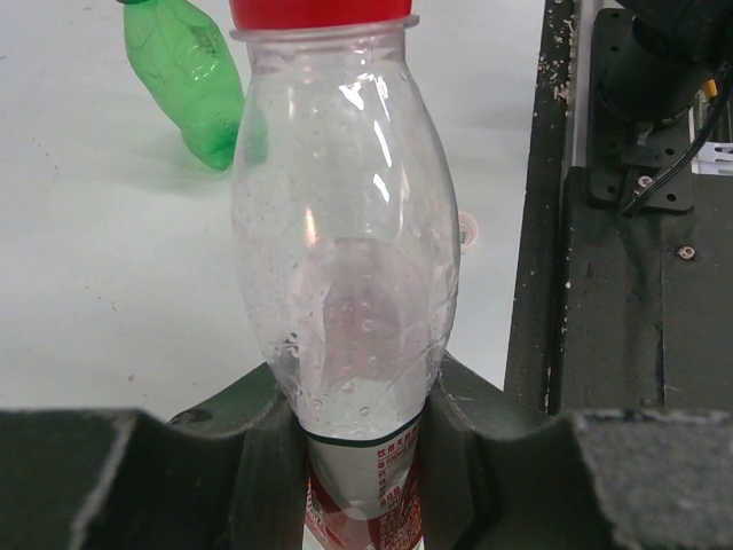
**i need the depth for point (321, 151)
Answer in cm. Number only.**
7.3

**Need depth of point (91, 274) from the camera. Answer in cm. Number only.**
34.1

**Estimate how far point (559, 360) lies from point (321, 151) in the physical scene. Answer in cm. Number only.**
26.1

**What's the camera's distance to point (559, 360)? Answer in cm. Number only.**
28.7

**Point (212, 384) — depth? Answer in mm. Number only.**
300

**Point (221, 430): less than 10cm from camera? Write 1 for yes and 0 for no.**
1

